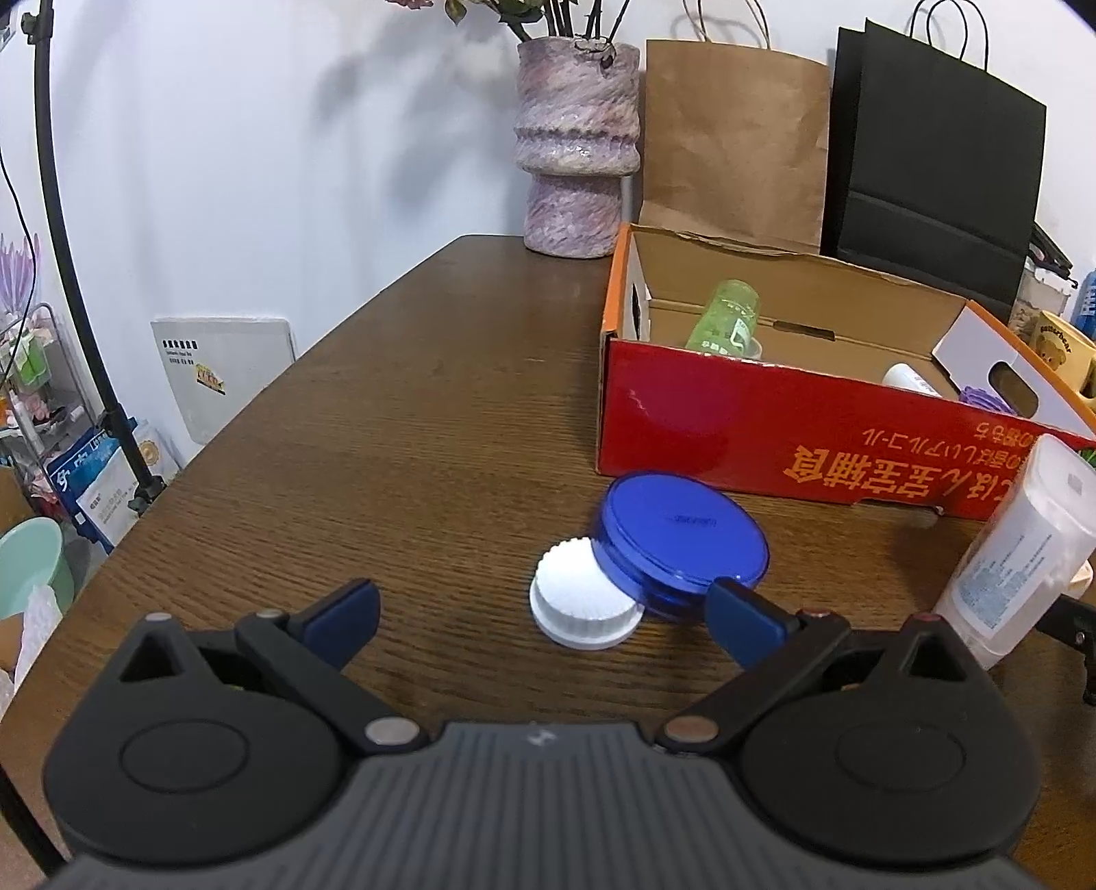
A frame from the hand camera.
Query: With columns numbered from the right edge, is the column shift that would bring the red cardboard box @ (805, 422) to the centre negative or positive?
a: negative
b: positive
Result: b
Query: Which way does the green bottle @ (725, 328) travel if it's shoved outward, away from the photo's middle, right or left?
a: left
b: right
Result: b
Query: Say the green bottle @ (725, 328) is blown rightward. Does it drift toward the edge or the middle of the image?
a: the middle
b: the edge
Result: b
